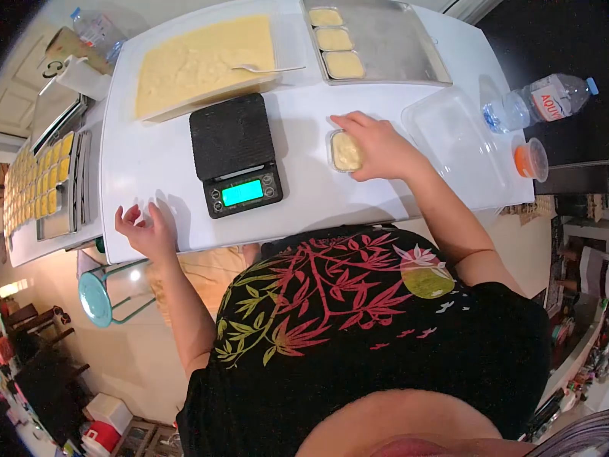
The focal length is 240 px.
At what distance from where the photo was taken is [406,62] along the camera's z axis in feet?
1.297

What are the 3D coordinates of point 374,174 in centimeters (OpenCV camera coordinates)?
(10.2, -8.0, 32.5)

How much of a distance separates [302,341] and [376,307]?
0.238 ft

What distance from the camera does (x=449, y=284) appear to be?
0.198 meters

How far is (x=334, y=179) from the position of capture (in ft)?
1.278

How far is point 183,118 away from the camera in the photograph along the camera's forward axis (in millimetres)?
336

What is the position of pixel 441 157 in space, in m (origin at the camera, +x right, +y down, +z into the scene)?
(0.272, -0.146, 0.395)

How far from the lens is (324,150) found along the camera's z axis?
0.385 metres

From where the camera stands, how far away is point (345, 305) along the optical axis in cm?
20.2

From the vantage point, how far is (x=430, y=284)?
0.197m

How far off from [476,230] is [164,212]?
0.526 m

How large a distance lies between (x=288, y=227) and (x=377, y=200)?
0.162 m

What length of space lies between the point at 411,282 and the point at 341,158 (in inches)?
9.17

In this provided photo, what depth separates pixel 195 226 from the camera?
14.96 inches

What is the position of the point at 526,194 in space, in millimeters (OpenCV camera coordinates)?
(602, -102, 415)

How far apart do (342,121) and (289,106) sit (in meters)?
0.102

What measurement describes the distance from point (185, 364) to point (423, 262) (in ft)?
1.317

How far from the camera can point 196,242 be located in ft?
1.252
